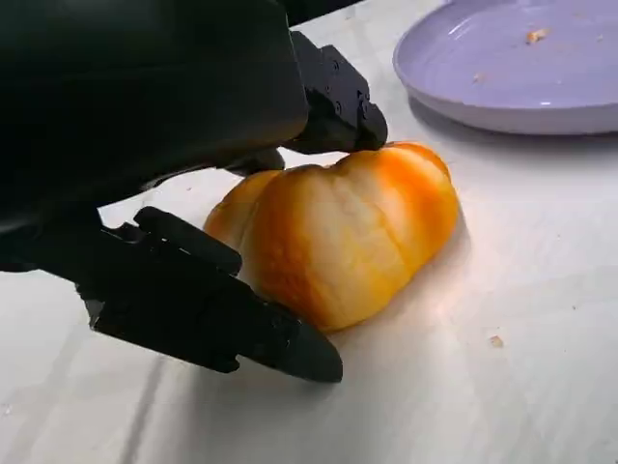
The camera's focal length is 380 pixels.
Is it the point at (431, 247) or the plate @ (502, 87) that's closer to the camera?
The point at (431, 247) is closer.
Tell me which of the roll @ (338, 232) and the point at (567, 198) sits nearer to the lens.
That's the roll @ (338, 232).
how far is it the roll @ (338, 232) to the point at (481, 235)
About 6.7 cm, straight-line.
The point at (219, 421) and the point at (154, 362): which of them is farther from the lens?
The point at (154, 362) is more distant.
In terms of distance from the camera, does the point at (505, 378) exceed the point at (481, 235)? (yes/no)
No.
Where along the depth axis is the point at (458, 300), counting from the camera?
The camera is 13.5 cm from the point at (458, 300).
